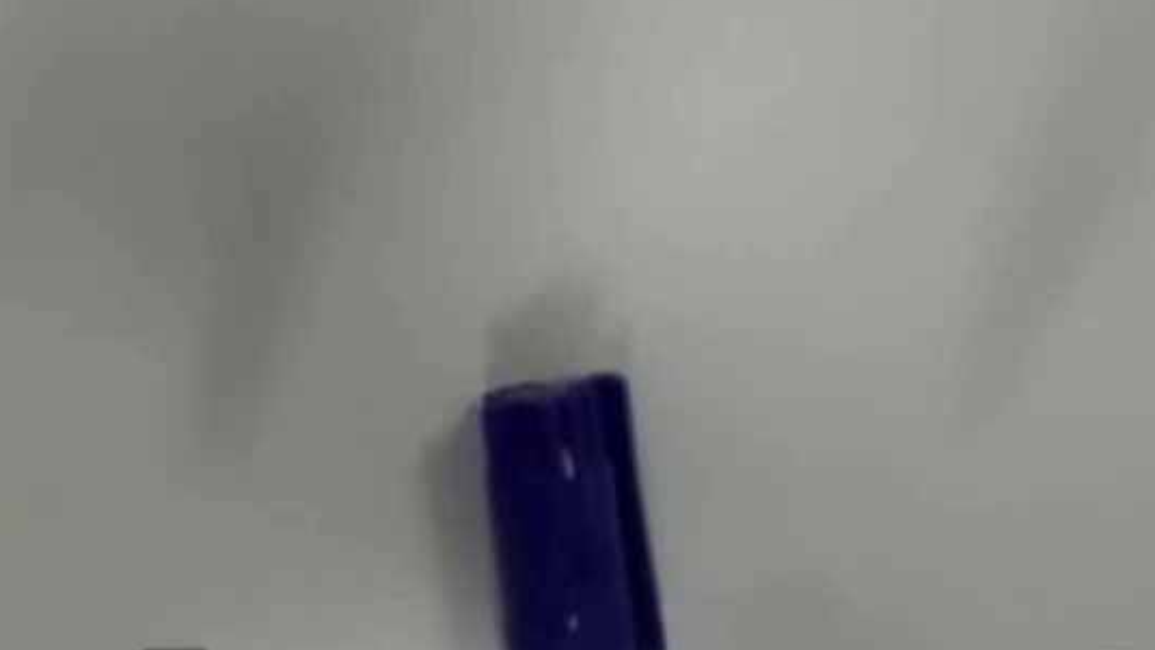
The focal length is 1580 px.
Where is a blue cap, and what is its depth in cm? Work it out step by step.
Location: (583, 618)
Edge pixels: (495, 553), (646, 532)
Size in the image = sqrt((646 - 495)**2 + (553 - 532)**2) = 152 px
Real size ~ 1.9 cm
Depth = focal length * real size / size in the image = 1580 * 1.9 / 152 = 19.8 cm
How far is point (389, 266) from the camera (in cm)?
19.3
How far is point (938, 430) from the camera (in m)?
0.20
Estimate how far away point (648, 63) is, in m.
0.19
